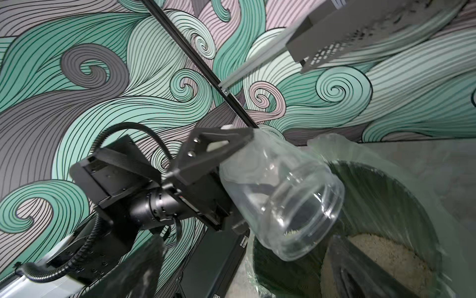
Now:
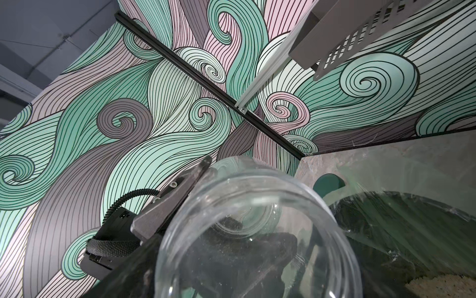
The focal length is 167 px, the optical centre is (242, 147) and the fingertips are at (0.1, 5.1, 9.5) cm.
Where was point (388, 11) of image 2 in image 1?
[362, 34]
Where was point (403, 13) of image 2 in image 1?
[371, 38]
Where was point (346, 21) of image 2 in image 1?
[336, 30]
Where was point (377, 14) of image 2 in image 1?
[355, 34]
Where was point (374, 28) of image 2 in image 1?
[351, 44]
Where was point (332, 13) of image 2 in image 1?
[325, 22]
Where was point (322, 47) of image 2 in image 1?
[313, 48]
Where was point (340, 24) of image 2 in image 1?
[330, 32]
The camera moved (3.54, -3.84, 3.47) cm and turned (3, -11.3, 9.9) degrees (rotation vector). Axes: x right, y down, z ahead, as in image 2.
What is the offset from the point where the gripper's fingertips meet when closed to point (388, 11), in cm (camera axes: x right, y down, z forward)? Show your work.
In image 1: (362, 34)
Lens distortion: small
With the camera's turn undone = (362, 34) rotated by (-3, 11.3, -9.9) degrees = (389, 5)
Disparity in y = 5 − 11 = -6 px, too small to triangulate
Depth by eye ≈ 18.5 cm
Right of the camera ≈ 16.2 cm
Down from the camera ≈ -14.1 cm
From the fingertips = (right, down, depth) − fingertips = (16.2, -14.1, 18.5) − (0.1, 5.1, 9.5) = (16.1, -19.2, 9.0) cm
Would closing now pinch that exact spot? no
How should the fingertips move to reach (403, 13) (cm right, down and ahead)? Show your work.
In image 1: (371, 38)
Lens distortion: small
With the camera's turn undone = (371, 38) rotated by (-3, 11.3, -9.9) degrees = (401, 5)
Disparity in y = 5 − 13 = -8 px, too small to triangulate
Depth by eye ≈ 17.1 cm
Right of the camera ≈ 16.5 cm
Down from the camera ≈ -12.8 cm
From the fingertips = (right, down, depth) − fingertips = (16.5, -12.8, 17.1) − (0.1, 5.1, 9.5) = (16.4, -17.9, 7.6) cm
Would closing now pinch that exact spot? no
